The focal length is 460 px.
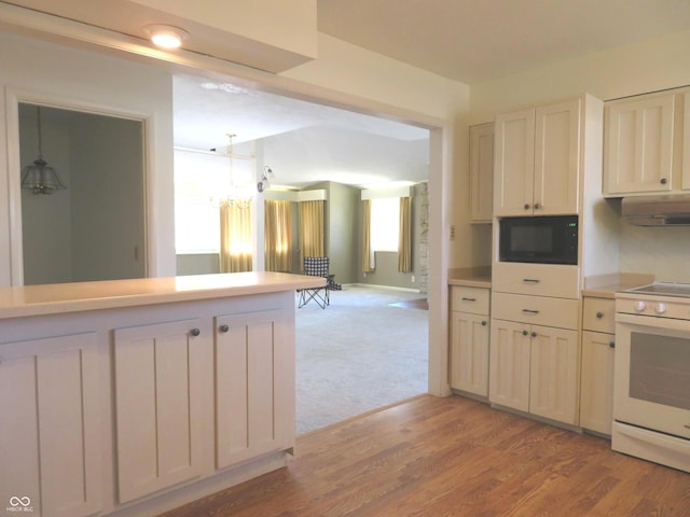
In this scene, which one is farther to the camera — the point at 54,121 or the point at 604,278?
the point at 54,121

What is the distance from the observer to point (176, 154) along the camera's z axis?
23.4 ft

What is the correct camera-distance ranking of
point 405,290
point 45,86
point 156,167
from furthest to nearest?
point 405,290
point 156,167
point 45,86

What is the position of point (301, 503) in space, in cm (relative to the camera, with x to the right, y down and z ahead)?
(-20, 113, 212)

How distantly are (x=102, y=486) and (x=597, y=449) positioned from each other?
8.51 feet

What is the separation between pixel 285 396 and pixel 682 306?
6.95ft

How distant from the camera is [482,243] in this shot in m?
3.86

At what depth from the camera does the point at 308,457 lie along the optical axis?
2.58 m

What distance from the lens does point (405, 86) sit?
3.23m

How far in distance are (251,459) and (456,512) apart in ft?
3.28

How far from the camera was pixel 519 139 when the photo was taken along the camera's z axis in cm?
311

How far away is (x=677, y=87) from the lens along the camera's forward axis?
8.89 ft

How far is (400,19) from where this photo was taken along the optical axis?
2.54m

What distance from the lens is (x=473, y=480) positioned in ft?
7.65

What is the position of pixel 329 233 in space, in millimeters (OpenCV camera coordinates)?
(-381, -617, 11180)

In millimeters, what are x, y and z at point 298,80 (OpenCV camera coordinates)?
(-261, -994, 2557)

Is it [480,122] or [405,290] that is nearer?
[480,122]

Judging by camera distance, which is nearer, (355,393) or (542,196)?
(542,196)

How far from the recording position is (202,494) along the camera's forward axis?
85.1 inches

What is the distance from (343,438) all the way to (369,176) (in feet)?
26.1

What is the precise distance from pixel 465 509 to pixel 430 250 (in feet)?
6.43

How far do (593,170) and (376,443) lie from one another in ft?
7.12

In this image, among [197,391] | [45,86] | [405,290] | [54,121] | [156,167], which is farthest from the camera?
[405,290]
